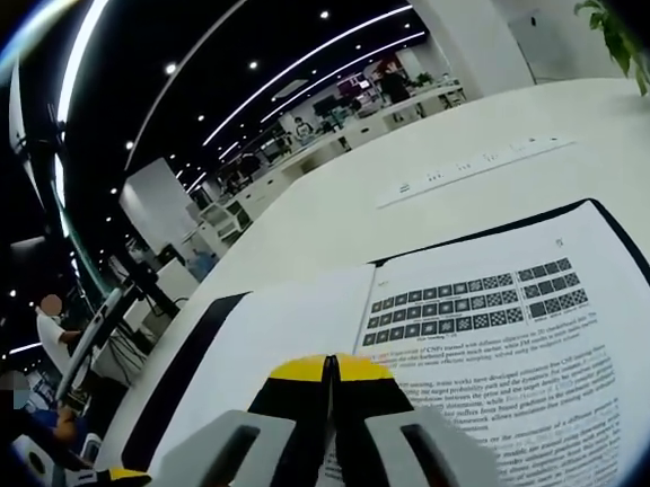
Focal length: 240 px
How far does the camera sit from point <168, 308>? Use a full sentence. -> Point <168, 308> appears at a camera distance of 47.8 cm.
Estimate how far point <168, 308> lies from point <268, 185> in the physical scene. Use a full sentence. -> The distance from point <268, 185> to point <168, 308> is 215.3 cm.
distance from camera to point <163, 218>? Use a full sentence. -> The camera is separated from point <163, 218> by 373.7 cm.
